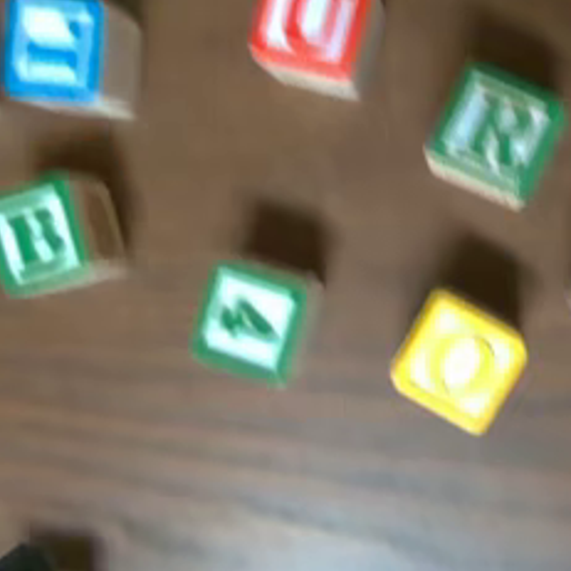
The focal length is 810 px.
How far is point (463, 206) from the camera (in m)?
0.25
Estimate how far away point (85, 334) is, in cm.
27.6
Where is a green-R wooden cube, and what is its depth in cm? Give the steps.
Pixel: (490, 144)
Endpoints: (472, 189), (520, 80)
Size in pixels = √((520 - 472)² + (189 - 80)²) = 119 px
True size ≈ 3.2 cm
Depth = focal length · true size / size in pixels = 810 · 3.2 / 119 = 21.8 cm
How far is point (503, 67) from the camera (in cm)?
24.8
